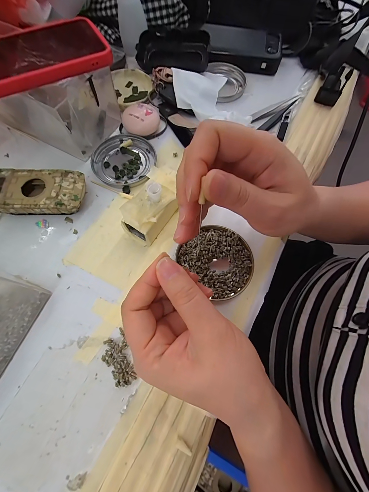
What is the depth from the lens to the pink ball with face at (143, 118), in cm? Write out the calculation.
Edge pixels: (121, 120), (160, 120)
Actual size parallel to the image plane ≈ 5.2 cm
Apparent size = 160 - 121 = 39 px
Focal length ≈ 210 px
Depth = focal length · actual size / apparent size = 210 · 5.2 / 39 = 28.0 cm
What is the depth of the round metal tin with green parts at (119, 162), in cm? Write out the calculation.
Edge pixels: (90, 162), (156, 162)
Actual size parallel to the image plane ≈ 8.4 cm
Apparent size = 156 - 90 = 66 px
Depth = focal length · actual size / apparent size = 210 · 8.4 / 66 = 26.7 cm
